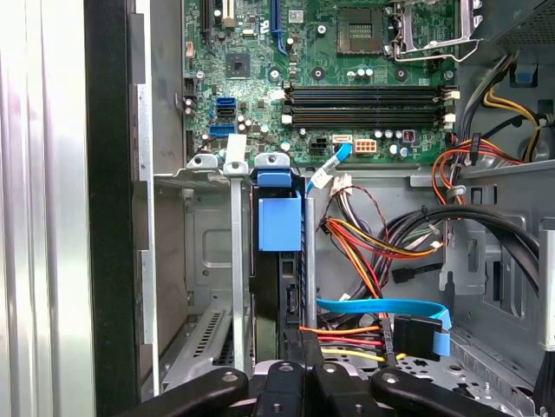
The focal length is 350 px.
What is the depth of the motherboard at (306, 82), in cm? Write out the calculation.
Physical size ~ 24.2 cm
Endpoints: (184, 82), (455, 82)
Apparent size = 455 - 184 = 271 px
Depth = focal length * physical size / apparent size = 350 * 24.2 / 271 = 31.3 cm
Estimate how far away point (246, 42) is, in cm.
30.4
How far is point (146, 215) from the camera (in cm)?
16.1
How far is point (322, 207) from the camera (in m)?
0.317
